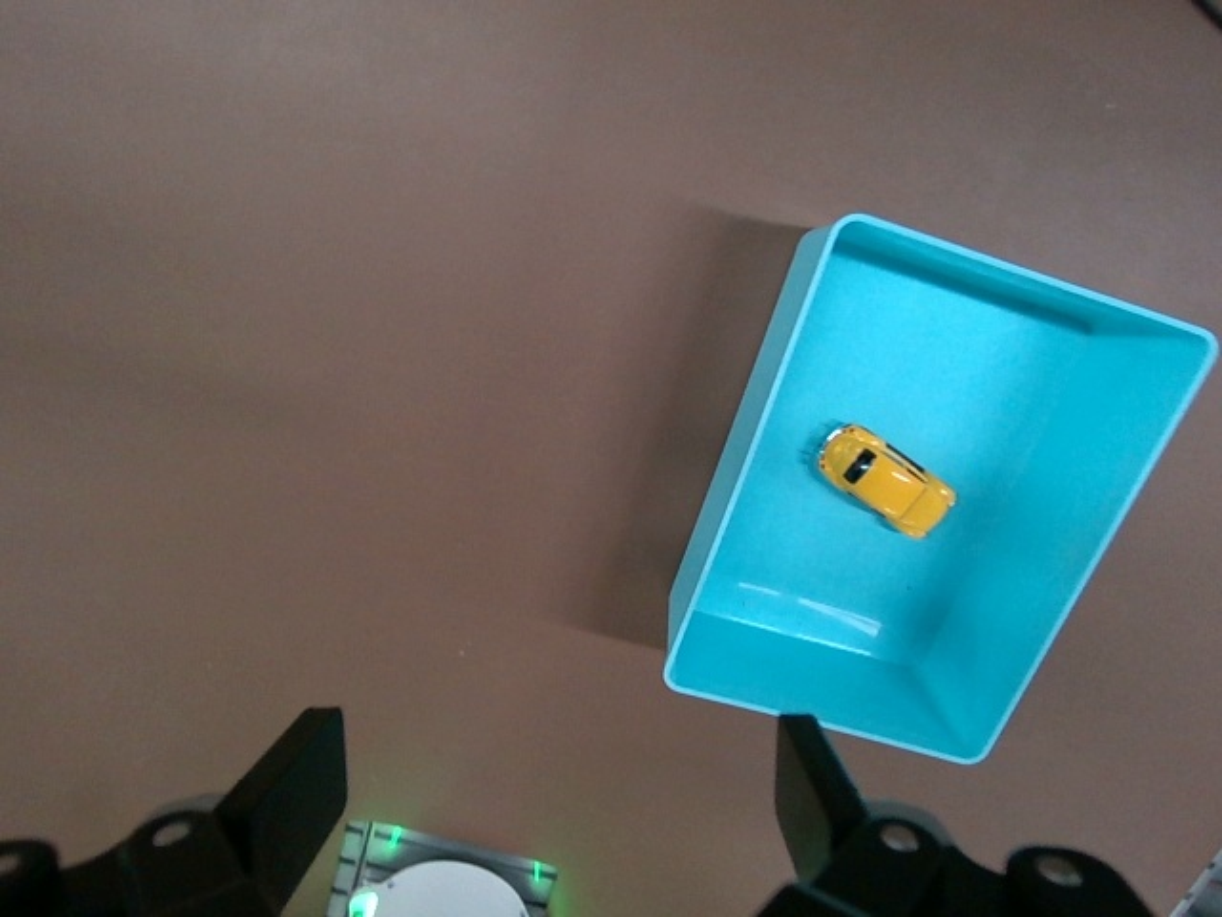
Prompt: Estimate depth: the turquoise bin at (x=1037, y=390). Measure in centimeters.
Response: ~52.8 cm

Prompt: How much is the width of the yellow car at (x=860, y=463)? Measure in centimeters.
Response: ~4.3 cm

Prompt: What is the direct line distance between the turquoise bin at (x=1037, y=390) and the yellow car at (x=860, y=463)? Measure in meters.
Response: ~0.144 m

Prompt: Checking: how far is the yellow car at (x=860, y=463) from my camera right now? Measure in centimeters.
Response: ~51.6 cm

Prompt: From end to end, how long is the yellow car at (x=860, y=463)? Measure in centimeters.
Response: ~10.0 cm

